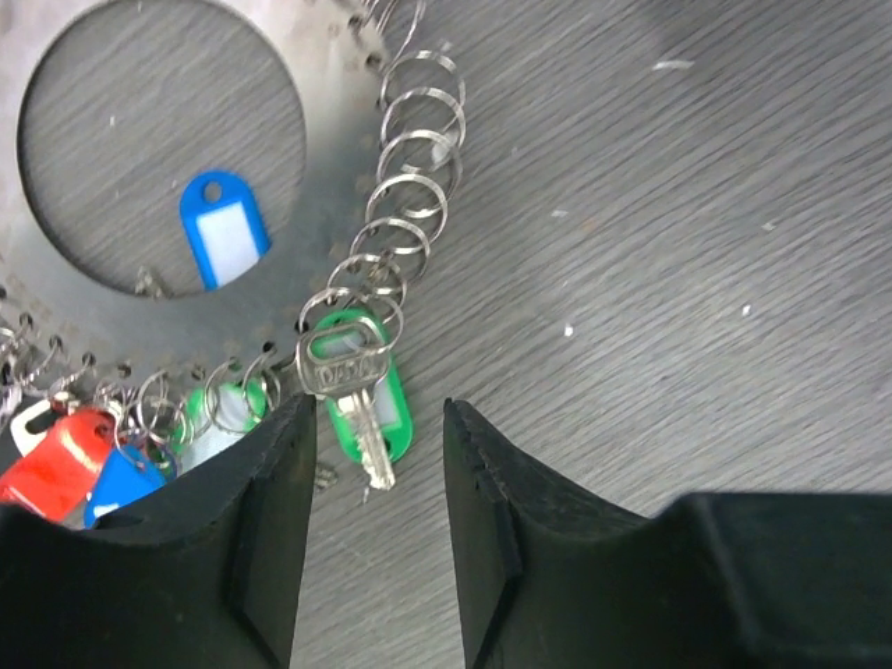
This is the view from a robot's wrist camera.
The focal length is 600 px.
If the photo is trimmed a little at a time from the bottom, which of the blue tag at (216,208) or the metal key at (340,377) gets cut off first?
The metal key.

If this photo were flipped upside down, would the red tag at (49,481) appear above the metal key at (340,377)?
Yes.

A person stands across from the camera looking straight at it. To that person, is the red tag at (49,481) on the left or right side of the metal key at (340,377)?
Right.

